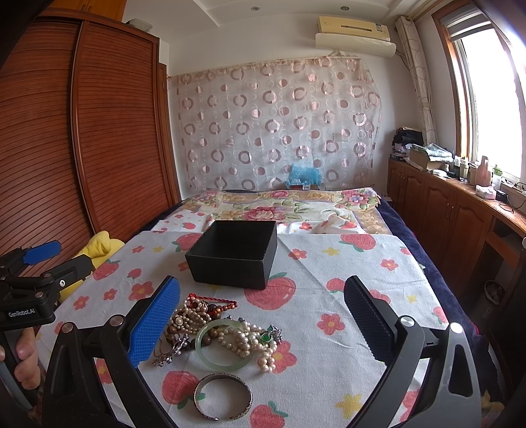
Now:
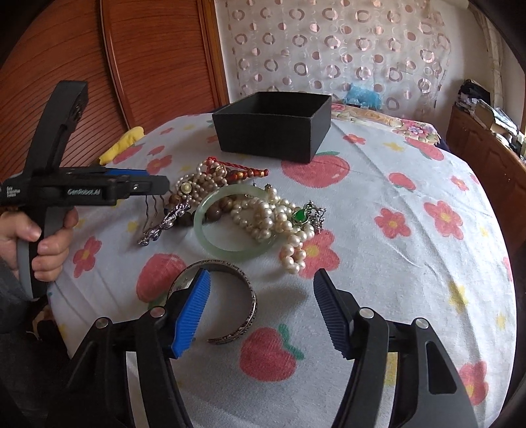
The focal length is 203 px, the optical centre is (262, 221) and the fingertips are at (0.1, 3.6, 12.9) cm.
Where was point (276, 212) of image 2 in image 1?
[250, 338]
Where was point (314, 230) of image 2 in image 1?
[277, 344]
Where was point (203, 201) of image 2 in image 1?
[197, 334]
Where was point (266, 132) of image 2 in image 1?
[230, 272]
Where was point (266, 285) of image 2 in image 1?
[254, 381]
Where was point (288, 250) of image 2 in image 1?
[263, 361]
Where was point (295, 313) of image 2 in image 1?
[276, 394]
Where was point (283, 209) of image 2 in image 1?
[254, 335]
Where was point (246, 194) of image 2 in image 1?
[225, 324]
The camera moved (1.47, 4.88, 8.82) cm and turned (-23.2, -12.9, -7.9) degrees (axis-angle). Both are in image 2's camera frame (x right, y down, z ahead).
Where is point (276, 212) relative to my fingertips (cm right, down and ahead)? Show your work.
Match in image 1: (250, 338)
Lens distortion: too large to triangulate
Estimated depth ≈ 14.8 cm
Right of the camera = (x − centre x) × depth ÷ focal length = (276 − 262) × 14.8 ÷ 203 = 1.0 cm
Down from the camera = (y − centre y) × depth ÷ focal length = (212 − 221) × 14.8 ÷ 203 = -0.7 cm
From the fingertips = (right, down, depth) − fingertips = (1.0, -0.7, 14.8) − (0.1, 3.6, 12.9) = (0.9, -4.3, 1.9) cm
If I closed now, would that point be between the fingertips? no
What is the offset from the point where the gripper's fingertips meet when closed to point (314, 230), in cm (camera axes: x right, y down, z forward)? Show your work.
Match in image 1: (277, 344)
Lens distortion: too large to triangulate
Estimated depth ≈ 15.7 cm
Right of the camera ≈ 4.2 cm
Down from the camera ≈ 0.7 cm
From the fingertips = (right, down, depth) − fingertips = (4.2, 0.7, 15.7) − (0.1, 3.6, 12.9) = (4.1, -2.9, 2.8) cm
If I closed now, would that point be between the fingertips? no
